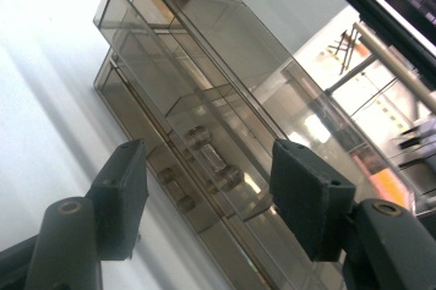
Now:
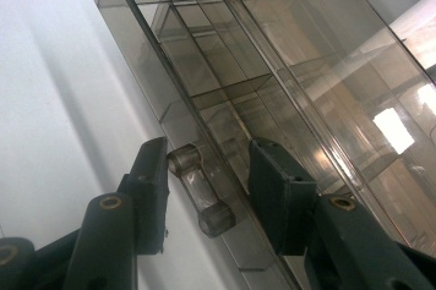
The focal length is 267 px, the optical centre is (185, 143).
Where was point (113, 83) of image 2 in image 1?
[69, 105]
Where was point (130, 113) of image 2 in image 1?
[90, 132]
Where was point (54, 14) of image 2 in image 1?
[0, 38]
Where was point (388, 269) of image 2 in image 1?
on the gripper
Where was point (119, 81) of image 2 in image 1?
[75, 103]
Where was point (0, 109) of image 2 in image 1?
out of view
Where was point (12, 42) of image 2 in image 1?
out of view
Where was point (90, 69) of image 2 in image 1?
[44, 91]
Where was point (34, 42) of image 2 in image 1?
out of view
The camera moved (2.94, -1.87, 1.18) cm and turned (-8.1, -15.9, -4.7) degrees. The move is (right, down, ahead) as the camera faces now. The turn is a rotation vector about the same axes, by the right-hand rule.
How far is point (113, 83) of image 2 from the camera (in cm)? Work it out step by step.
Match in image 1: (69, 105)
Lens distortion: small
Without the rotation = (69, 105) rotated by (8.1, 15.9, 4.7) degrees = (152, 64)
Disparity in x = 152 − 113 = 39 px
Pixels from centre = 152 − 185 = -33 px
Depth = (focal length × move right − pixels from centre × move ahead) / disparity = (267 × 2.94 − (-33) × 1.18) / 39 = (784.98 − (-38.94)) / 39 = 823.92 / 39 = 21.1 cm
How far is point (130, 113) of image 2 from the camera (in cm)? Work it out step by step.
Match in image 1: (90, 132)
Lens distortion: small
Without the rotation = (90, 132) rotated by (8.1, 15.9, 4.7) degrees = (170, 91)
Disparity in x = 170 − 130 = 40 px
Pixels from centre = 170 − 185 = -15 px
Depth = (focal length × move right − pixels from centre × move ahead) / disparity = (267 × 2.94 − (-15) × 1.18) / 40 = (784.98 − (-17.7)) / 40 = 802.68 / 40 = 20.1 cm
